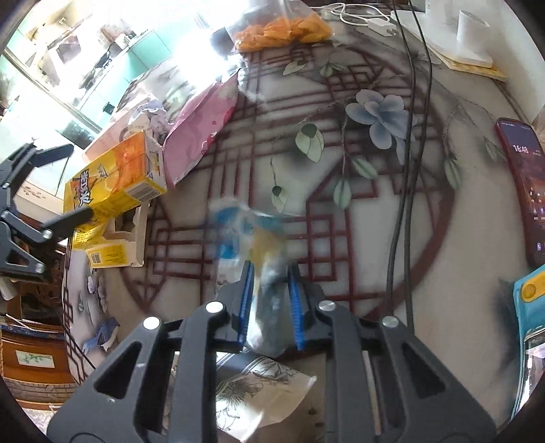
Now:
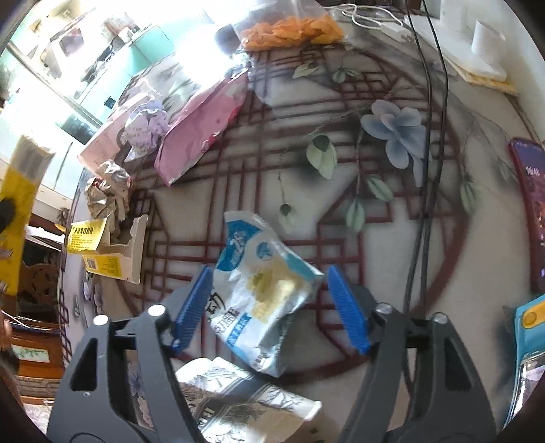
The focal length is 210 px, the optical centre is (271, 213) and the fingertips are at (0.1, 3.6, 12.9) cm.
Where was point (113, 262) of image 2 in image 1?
[118, 250]
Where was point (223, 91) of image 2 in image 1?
[216, 94]
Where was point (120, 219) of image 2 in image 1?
[123, 211]
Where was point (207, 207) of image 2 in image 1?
[205, 194]
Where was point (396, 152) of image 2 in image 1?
[379, 135]
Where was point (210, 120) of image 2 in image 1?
[207, 121]
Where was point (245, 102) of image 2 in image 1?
[238, 101]
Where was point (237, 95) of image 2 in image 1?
[230, 96]
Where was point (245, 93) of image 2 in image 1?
[237, 94]
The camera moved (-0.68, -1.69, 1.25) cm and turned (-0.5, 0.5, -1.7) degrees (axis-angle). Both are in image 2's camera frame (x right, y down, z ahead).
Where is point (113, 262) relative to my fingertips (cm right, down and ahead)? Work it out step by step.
Match in image 1: (118, 250)
Lens distortion: too large to triangulate
Depth by eye: about 18.1 cm
Right of the camera: about -17.6 cm
Down from the camera: about 5.5 cm
From the fingertips = (right, down, depth) - fingertips = (-17.6, 5.5, 18.1) - (0.1, 3.6, 12.9) = (-17.7, 1.9, 5.2) cm
Between the fingers? no
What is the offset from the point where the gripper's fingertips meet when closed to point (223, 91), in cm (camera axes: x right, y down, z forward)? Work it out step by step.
Match in image 1: (216, 94)
Lens distortion: too large to triangulate
Depth by eye: about 18.8 cm
Right of the camera: about -5.0 cm
Down from the camera: about -12.7 cm
From the fingertips = (right, down, depth) - fingertips = (-5.0, -12.7, 18.8) - (0.1, 3.6, 12.9) = (-5.1, -16.3, 5.9) cm
Between the fingers? no
